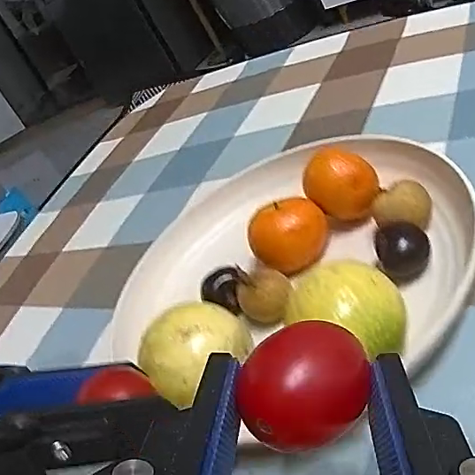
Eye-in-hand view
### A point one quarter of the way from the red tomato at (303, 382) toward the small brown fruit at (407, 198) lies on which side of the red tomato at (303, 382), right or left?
right

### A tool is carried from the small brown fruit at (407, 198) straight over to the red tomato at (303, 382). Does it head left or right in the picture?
left

